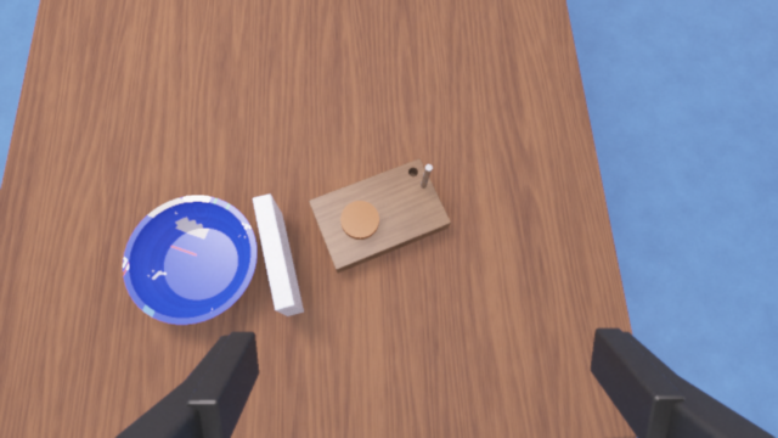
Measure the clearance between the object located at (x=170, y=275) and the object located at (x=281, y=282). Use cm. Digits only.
0.9
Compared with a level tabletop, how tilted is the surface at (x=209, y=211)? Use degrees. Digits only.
56
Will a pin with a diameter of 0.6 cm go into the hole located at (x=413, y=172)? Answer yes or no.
Yes.
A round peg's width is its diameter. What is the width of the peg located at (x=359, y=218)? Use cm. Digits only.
3.6
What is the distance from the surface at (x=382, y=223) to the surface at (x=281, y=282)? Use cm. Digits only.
11.1
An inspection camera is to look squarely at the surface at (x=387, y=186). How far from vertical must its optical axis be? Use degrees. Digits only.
0
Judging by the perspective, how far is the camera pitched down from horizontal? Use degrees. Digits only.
73
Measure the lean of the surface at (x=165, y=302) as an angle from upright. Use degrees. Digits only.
38
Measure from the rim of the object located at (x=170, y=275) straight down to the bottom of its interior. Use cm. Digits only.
2.6
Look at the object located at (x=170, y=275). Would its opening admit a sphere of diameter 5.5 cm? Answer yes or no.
Yes.
